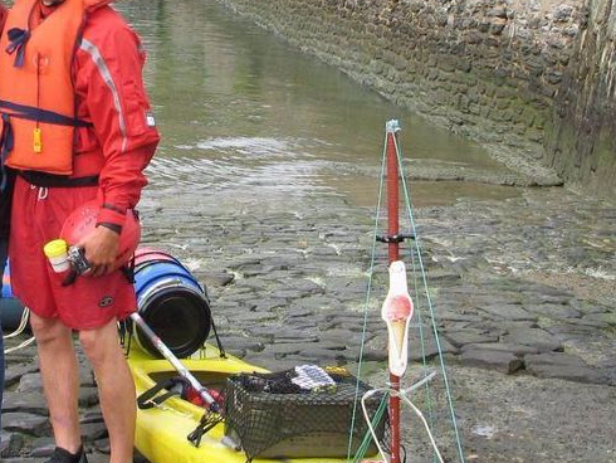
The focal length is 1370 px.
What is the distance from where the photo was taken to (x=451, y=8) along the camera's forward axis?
639 inches

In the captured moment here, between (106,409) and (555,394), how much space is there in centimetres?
227

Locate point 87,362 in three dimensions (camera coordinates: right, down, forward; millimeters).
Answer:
(-982, 586, 6087)

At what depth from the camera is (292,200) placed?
36.2 feet

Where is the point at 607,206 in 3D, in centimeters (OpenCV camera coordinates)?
(225, -20, 1062)

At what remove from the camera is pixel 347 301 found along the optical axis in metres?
7.42

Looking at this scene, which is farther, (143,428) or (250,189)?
(250,189)

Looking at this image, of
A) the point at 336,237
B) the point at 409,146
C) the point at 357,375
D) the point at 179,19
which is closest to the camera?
the point at 357,375

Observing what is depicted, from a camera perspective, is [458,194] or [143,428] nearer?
[143,428]

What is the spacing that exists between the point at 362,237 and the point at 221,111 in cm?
767

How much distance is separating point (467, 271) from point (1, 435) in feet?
12.8

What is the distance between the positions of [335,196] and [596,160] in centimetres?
213

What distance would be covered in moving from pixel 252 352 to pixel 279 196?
5.02 metres

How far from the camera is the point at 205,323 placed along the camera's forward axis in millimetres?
5519

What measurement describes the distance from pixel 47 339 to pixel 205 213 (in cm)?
582

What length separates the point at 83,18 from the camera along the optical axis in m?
4.09

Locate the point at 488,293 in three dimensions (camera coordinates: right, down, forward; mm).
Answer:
(973, 331, 7641)

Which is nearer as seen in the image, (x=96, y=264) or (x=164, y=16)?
(x=96, y=264)

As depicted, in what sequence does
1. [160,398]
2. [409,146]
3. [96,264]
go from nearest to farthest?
1. [96,264]
2. [160,398]
3. [409,146]

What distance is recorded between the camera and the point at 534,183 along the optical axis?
11946 millimetres

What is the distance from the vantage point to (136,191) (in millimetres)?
4121

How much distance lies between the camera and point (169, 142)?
14.1 meters

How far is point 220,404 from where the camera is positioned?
4659 millimetres
